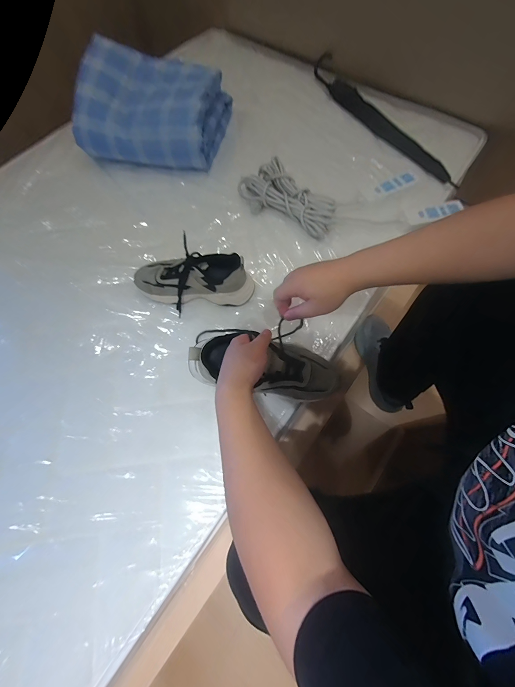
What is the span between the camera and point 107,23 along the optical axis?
3.710 feet

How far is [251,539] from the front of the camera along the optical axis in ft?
0.85

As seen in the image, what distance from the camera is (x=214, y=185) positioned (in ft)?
2.65

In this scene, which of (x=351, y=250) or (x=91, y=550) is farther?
(x=351, y=250)

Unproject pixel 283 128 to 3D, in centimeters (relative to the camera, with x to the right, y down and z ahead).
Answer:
(7.7, -63.7, 84.2)

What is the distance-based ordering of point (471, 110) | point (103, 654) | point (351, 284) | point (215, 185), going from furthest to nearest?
point (471, 110) > point (215, 185) > point (103, 654) > point (351, 284)

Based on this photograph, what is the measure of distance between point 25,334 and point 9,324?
45 mm

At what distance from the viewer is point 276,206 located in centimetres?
75.6

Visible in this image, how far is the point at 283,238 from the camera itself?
2.445 ft

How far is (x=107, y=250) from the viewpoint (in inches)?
28.14

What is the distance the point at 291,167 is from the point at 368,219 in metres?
0.28

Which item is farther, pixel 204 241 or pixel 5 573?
pixel 204 241

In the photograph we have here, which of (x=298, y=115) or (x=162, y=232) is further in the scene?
(x=298, y=115)

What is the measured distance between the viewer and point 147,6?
1.10 metres

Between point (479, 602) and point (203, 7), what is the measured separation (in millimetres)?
1712

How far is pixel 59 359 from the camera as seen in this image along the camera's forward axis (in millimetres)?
640

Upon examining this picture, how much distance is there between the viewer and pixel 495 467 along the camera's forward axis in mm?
275

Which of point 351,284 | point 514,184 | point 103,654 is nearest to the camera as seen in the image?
point 351,284

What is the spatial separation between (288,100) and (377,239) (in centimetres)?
55.1

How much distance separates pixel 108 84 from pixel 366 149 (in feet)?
2.39

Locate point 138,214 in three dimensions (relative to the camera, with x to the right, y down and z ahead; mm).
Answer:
(-318, -345, 758)

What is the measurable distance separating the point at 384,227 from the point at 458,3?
23.36 inches

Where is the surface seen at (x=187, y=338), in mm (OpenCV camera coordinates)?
(-156, -10, 627)
